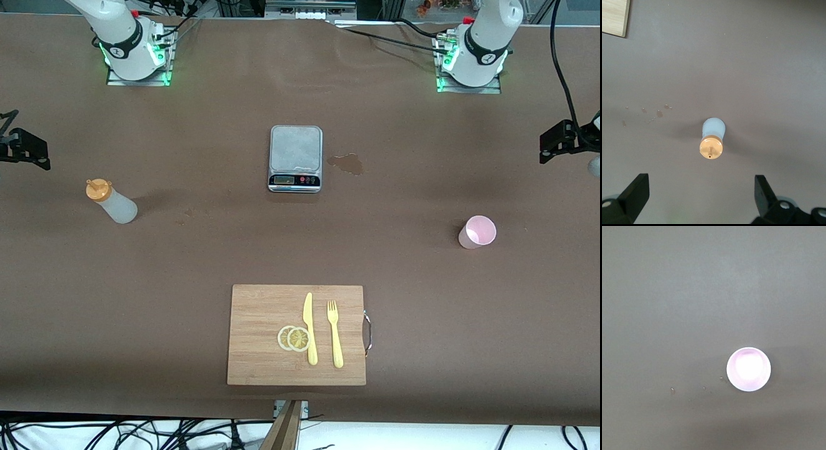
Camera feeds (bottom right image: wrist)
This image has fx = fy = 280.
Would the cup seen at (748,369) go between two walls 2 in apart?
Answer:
no
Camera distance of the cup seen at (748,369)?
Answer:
54.6 cm
